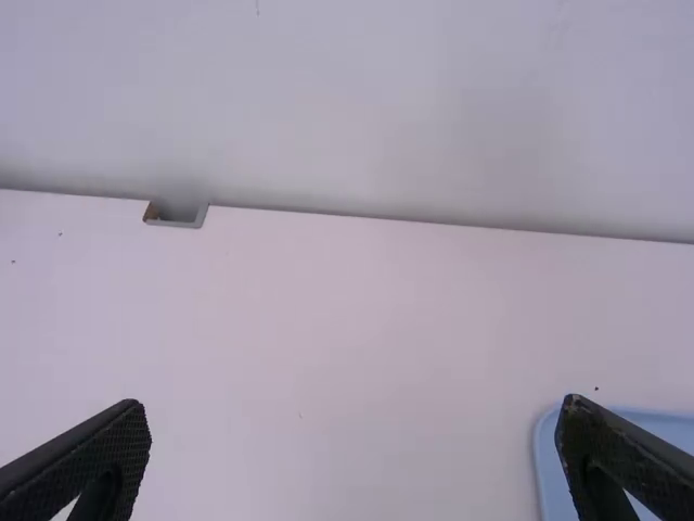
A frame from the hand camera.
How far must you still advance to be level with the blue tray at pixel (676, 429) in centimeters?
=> 17.8 centimetres
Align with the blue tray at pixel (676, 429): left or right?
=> right
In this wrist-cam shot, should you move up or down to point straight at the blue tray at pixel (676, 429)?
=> down
